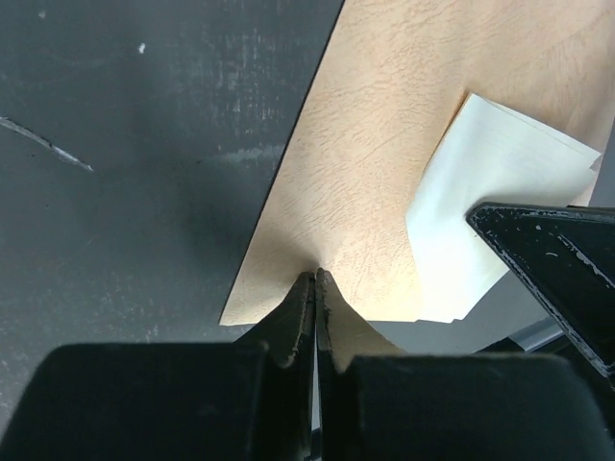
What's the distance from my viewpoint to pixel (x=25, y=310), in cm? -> approximately 10.2 centimeters
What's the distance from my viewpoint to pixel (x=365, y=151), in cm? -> approximately 12.8 centimeters
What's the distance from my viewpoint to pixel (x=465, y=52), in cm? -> approximately 12.6 centimeters
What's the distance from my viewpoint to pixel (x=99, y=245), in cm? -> approximately 10.2 centimeters
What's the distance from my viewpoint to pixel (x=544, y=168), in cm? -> approximately 18.6 centimeters
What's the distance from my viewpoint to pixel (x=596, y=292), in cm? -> approximately 14.7 centimeters
